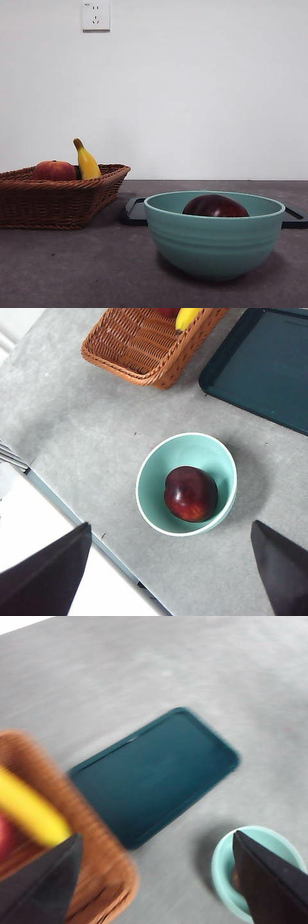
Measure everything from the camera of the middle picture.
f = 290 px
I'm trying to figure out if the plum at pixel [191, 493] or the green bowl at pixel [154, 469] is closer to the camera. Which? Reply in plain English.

Between the plum at pixel [191, 493] and the green bowl at pixel [154, 469], the one more in the foreground is the plum.

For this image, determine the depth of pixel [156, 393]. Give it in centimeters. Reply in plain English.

The camera sees pixel [156, 393] at a depth of 45.8 cm.

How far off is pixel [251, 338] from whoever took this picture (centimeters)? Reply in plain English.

From where the picture was taken, pixel [251, 338] is about 40.7 cm away.

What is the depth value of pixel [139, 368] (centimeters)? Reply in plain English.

The camera is separated from pixel [139, 368] by 48.7 cm.

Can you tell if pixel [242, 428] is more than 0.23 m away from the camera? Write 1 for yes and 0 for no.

1

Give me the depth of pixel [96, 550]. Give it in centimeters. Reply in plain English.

Seen from the camera, pixel [96, 550] lies at a depth of 40.5 cm.

